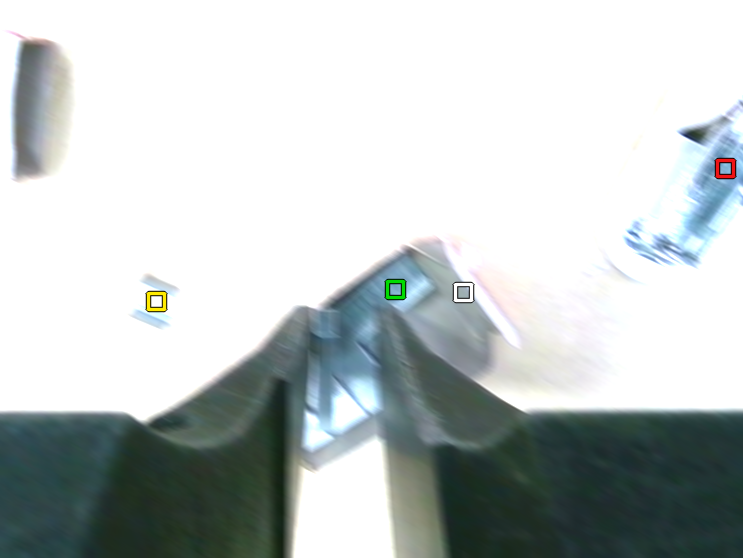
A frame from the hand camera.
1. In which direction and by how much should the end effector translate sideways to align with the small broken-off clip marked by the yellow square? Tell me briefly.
Around 5.7 cm to the left.
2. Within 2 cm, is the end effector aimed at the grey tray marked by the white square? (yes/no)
no
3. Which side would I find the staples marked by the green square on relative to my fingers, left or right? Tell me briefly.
Hmm, right.
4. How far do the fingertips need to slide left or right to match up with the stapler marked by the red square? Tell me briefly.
Roughly 9.4 cm to the right.
